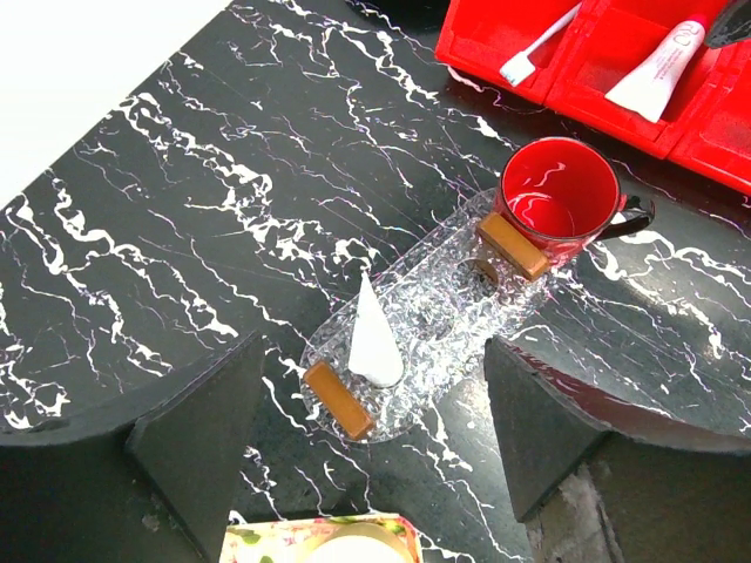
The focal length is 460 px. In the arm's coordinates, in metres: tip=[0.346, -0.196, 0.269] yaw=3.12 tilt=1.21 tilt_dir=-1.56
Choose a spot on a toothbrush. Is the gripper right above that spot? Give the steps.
Toothbrush: at (518, 69)
Spot straight below the gripper: (395, 400)
Gap right in the image ≈ 0.113 m
Gap up in the image ≈ 0.297 m
Image right, in the arm's axes = (cos(yaw), sin(yaw)) = (cos(3.12), sin(3.12)) = (-1.000, 0.022)
Image up, in the arm's axes = (-sin(yaw), cos(yaw)) = (-0.022, -1.000)
Move = gap right × image right + gap up × image up = 0.113 × (-1.000, 0.022) + 0.297 × (-0.022, -1.000) = (-0.120, -0.295) m
New position = tip + move = (0.346, -0.196) + (-0.120, -0.295) = (0.226, -0.491) m
Distance to move = √((-0.120)² + (-0.295)²) = 0.318 m
Lined up (within 0.02 m)? 0.318 ≥ 0.02, so no
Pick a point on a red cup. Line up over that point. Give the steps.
Red cup: at (559, 194)
Spot straight below the gripper: (395, 400)
Gap right in the image ≈ 0.145 m
Gap up in the image ≈ 0.183 m
Image right, in the arm's axes = (cos(yaw), sin(yaw)) = (cos(3.12), sin(3.12)) = (-1.000, 0.022)
Image up, in the arm's axes = (-sin(yaw), cos(yaw)) = (-0.022, -1.000)
Move = gap right × image right + gap up × image up = 0.145 × (-1.000, 0.022) + 0.183 × (-0.022, -1.000) = (-0.149, -0.180) m
New position = tip + move = (0.346, -0.196) + (-0.149, -0.180) = (0.197, -0.376) m
Distance to move = √((-0.149)² + (-0.180)²) = 0.234 m
Lined up before the move (within 0.02 m)? 0.234 ≥ 0.02, so no
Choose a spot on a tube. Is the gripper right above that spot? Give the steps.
Tube: at (645, 88)
Spot straight below the gripper: (395, 400)
Gap right in the image ≈ 0.225 m
Gap up in the image ≈ 0.274 m
Image right, in the arm's axes = (cos(yaw), sin(yaw)) = (cos(3.12), sin(3.12)) = (-1.000, 0.022)
Image up, in the arm's axes = (-sin(yaw), cos(yaw)) = (-0.022, -1.000)
Move = gap right × image right + gap up × image up = 0.225 × (-1.000, 0.022) + 0.274 × (-0.022, -1.000) = (-0.231, -0.269) m
New position = tip + move = (0.346, -0.196) + (-0.231, -0.269) = (0.115, -0.465) m
Distance to move = √((-0.231)² + (-0.269)²) = 0.355 m
Lined up (within 0.02 m)? 0.355 ≥ 0.02, so no
